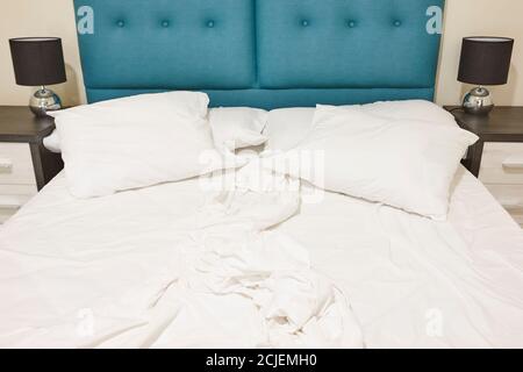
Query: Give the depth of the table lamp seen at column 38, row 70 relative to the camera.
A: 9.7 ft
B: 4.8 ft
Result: A
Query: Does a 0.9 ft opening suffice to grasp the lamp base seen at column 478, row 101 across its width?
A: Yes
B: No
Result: A
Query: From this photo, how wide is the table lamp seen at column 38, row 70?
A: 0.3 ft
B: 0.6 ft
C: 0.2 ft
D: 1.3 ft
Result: B
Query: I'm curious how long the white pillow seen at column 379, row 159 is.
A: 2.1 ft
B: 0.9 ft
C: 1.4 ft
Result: A
